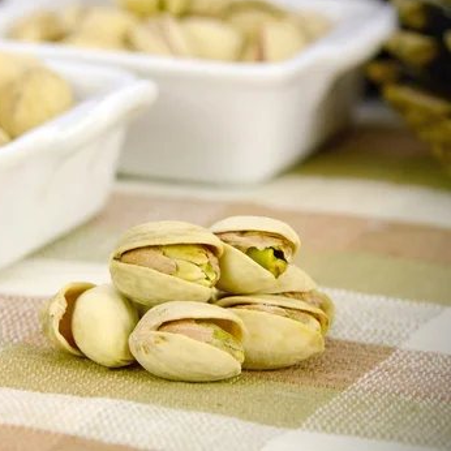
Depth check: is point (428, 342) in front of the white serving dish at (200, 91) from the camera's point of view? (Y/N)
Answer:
Y
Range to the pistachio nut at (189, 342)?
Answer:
about 34.9 cm
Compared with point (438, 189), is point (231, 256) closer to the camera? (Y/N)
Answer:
Y
